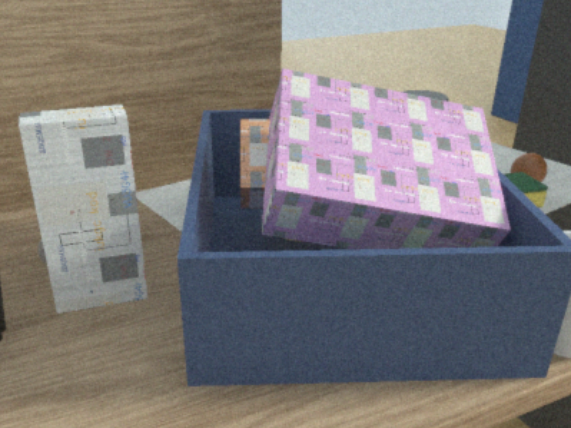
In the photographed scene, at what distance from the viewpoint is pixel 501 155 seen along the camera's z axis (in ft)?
3.36

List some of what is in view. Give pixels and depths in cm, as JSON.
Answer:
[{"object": "box", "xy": [378, 169], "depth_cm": 55.1}, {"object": "ball", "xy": [530, 166], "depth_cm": 86.8}]

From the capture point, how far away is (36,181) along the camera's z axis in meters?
0.53

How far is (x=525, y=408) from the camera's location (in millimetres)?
508

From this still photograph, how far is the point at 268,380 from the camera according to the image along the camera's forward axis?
49.3cm

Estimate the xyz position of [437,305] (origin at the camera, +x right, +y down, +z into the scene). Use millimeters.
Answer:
(117, 72, 473)

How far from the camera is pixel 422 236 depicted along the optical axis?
0.55 m

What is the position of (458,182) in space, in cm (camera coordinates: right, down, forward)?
(15.6, -2.7, 56.3)

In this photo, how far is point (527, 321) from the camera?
0.48 m

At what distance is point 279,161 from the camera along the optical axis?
1.740ft

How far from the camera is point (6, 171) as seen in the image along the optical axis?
1.10 m
